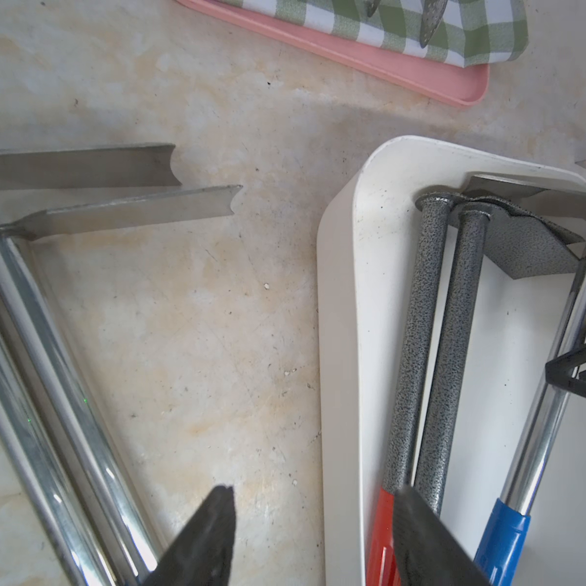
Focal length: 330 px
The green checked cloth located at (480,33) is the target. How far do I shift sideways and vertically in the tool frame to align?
Right by 6.7 inches, up by 6.4 inches.
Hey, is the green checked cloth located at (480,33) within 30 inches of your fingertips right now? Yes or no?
Yes.
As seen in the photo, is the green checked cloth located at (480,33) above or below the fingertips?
Above.
